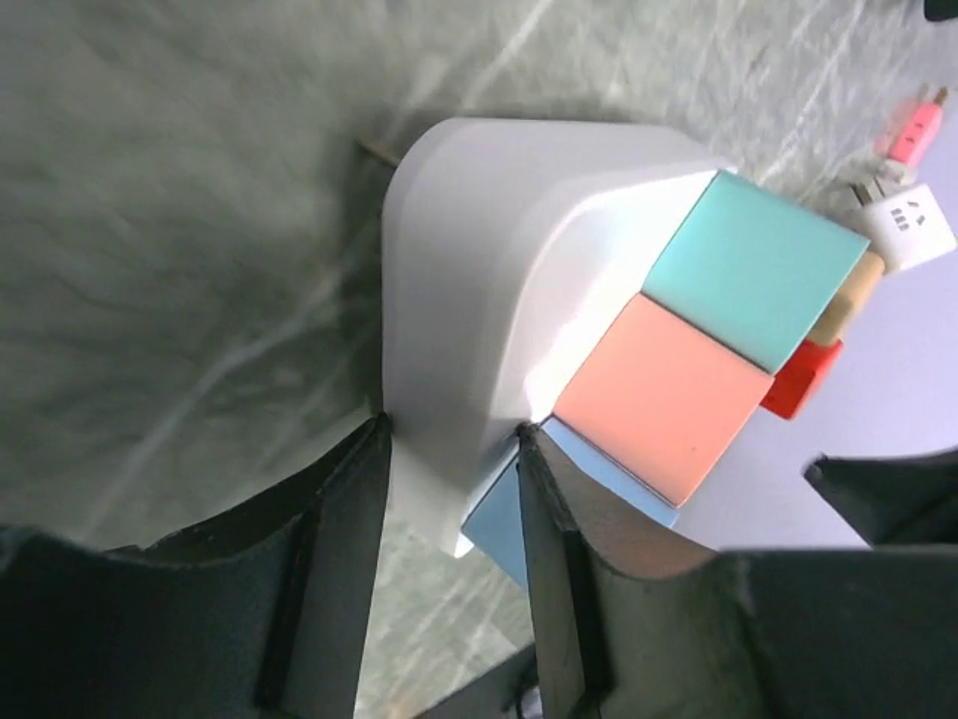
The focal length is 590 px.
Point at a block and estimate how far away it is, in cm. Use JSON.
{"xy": [753, 265], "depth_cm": 15.2}
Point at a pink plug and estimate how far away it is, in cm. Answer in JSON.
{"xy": [916, 138], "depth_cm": 51.9}
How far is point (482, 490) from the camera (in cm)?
15.7
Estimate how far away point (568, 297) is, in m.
0.12
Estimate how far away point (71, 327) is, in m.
0.10
